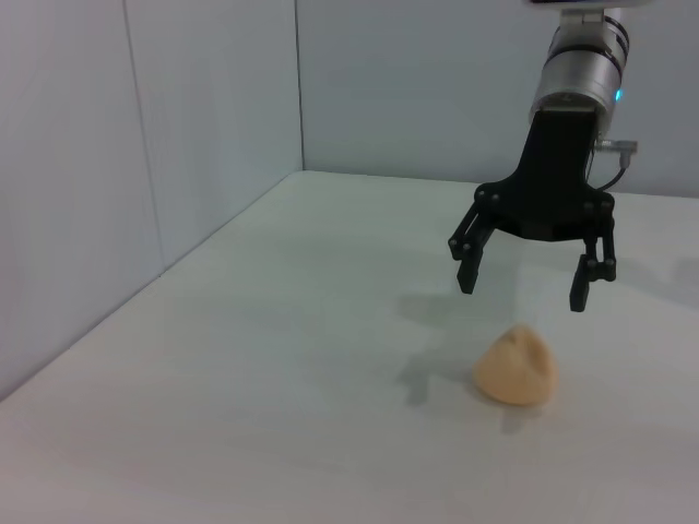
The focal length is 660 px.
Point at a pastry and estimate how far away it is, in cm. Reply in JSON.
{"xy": [516, 368], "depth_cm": 47.8}
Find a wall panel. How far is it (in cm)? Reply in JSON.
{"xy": [132, 164], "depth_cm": 61.3}
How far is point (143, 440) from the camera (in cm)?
45.8
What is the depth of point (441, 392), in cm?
50.0
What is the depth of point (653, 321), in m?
0.589
